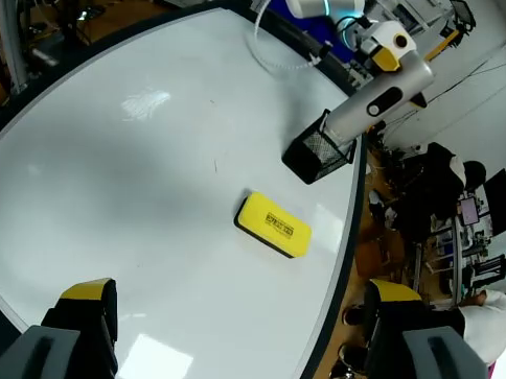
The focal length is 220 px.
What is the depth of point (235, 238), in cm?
28.4
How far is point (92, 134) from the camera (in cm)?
24.6
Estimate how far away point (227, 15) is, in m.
0.53
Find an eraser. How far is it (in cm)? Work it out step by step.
Location: (273, 223)
Endpoints: (264, 242), (285, 210)
Size in the image = √((285 − 264)² + (242 − 210)²) = 38 px
Real size ≈ 5.3 cm
Distance from the camera = focal length × real size / size in the image = 220 × 5.3 / 38 = 30.7 cm
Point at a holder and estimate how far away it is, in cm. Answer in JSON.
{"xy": [320, 154], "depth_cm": 33.1}
